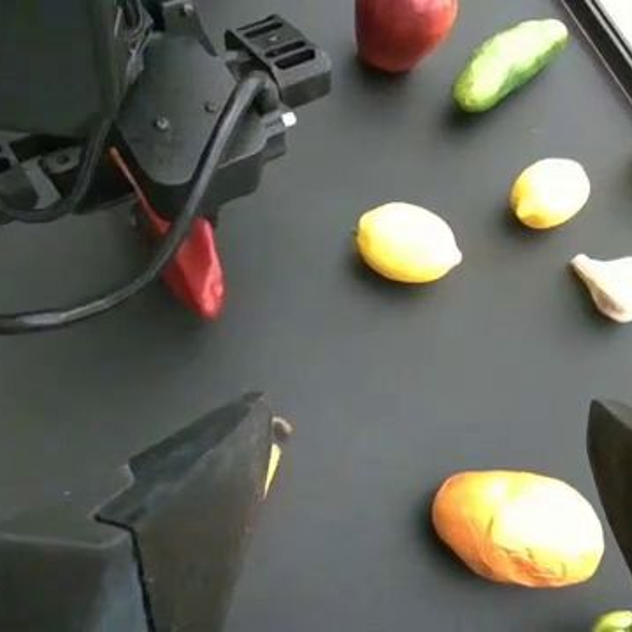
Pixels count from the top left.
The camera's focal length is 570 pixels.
1. Should a planner that only sees the right half of the picture be able to grasp the garlic?
yes
2. From the camera's view, a person staring at the garlic hears 'look at the apple'. Which way do they turn, right or left?
left
